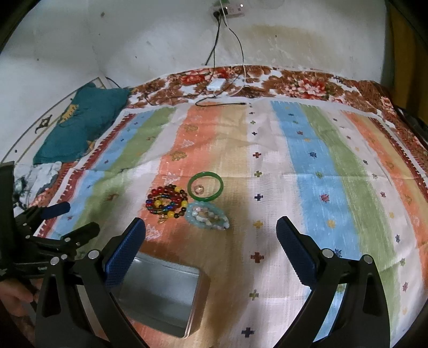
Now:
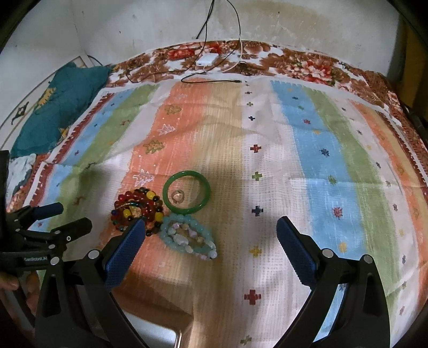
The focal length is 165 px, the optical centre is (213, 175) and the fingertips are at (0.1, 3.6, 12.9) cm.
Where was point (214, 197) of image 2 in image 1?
[226, 190]
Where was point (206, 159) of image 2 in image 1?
[219, 164]
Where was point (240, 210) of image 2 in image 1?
[246, 197]
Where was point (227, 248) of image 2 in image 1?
[237, 222]
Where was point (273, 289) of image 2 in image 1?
[274, 252]
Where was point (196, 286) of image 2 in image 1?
[213, 250]
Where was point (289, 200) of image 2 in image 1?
[283, 189]
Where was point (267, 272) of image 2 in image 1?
[268, 239]
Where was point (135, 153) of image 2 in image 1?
[163, 161]
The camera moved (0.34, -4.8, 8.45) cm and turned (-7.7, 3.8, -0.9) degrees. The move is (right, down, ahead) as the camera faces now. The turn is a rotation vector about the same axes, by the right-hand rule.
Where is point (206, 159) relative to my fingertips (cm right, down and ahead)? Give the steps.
Same point in image 1: (219, 164)
Lens distortion: small
Corrected for the turn = (219, 164) rotated by (7.7, -3.8, 0.9) degrees = (208, 141)
Disparity in y = 141 − 159 = -18 px
Pixels from centre = 141 − 175 = -34 px
Depth = (focal length × move down − pixels from centre × move ahead) / disparity = (165 × (-4.8) − (-34) × 8.45) / (-18) = (-792 − (-287.3)) / (-18) = -504.7 / (-18) = 28.0 cm
Right of the camera = (x − centre x) × depth / focal length = (206 − 213) × 28.0 / 165 = -1.2 cm
Down from the camera = (y − centre y) × depth / focal length = (159 − 175) × 28.0 / 165 = -2.7 cm
Offset = (right, down, depth) − fingertips = (-1.2, -2.7, 28.0) − (0.1, 3.6, 12.9) = (-1.3, -6.3, 15.1) cm
Would the fingertips close on that exact spot? no
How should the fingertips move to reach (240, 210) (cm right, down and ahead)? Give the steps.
Same point in image 1: (246, 197)
Lens distortion: small
Corrected for the turn = (246, 197) rotated by (7.7, -3.8, 0.9) degrees = (234, 175)
Disparity in y = 175 − 210 = -35 px
Pixels from centre = 175 − 175 = 0 px
Depth = (focal length × move down − pixels from centre × move ahead) / disparity = (165 × (-4.8) − 0 × 8.45) / (-35) = (-792 − 0) / (-35) = -792 / (-35) = 22.6 cm
Right of the camera ≈ 3.8 cm
Down from the camera ≈ 5.0 cm
Offset = (right, down, depth) − fingertips = (3.8, 5.0, 22.6) − (0.1, 3.6, 12.9) = (3.7, 1.4, 9.7) cm
Would the fingertips close on that exact spot? no
